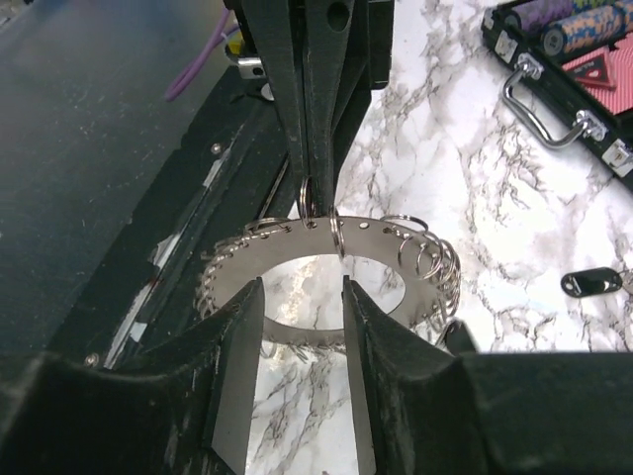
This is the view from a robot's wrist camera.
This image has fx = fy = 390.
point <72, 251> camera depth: 37.9 cm
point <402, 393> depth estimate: 5.0 cm
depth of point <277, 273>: 35.3 cm
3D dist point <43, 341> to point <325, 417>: 25.5 cm
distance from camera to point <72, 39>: 55.3 cm
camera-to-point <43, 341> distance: 33.6 cm
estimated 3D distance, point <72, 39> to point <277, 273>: 49.3 cm
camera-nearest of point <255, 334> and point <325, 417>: Point <255, 334>
